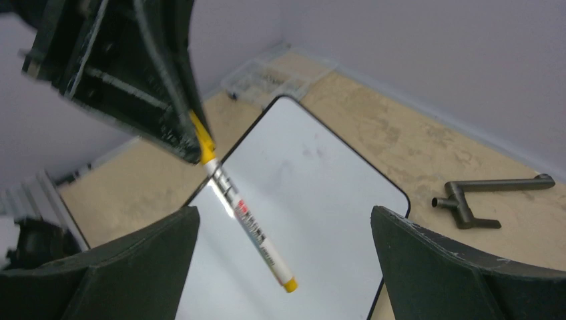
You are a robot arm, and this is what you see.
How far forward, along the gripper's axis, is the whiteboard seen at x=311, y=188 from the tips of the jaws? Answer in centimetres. 18.8 cm ahead.
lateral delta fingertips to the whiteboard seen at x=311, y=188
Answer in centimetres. Probably 3.6 cm right.
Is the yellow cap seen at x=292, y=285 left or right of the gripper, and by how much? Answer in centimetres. Roughly 0.4 cm right.
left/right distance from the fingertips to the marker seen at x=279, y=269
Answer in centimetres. Around 0.3 cm left.
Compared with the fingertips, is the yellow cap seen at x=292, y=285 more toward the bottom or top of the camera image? The yellow cap seen at x=292, y=285 is closer to the bottom edge than the fingertips.
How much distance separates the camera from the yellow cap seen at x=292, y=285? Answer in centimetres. Roughly 18.7 cm.
